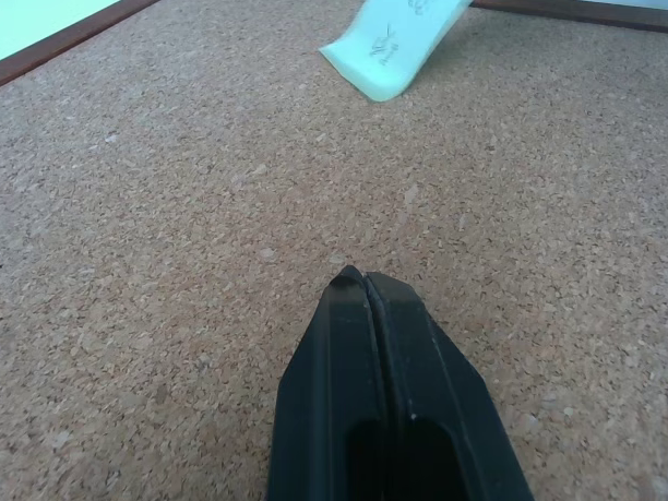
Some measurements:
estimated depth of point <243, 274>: 0.112 meters
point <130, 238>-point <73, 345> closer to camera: point <73, 345>
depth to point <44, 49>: 0.204 meters
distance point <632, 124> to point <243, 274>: 0.140 meters
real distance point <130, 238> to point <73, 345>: 0.034 meters
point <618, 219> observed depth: 0.119 meters
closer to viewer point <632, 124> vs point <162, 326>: point <162, 326>
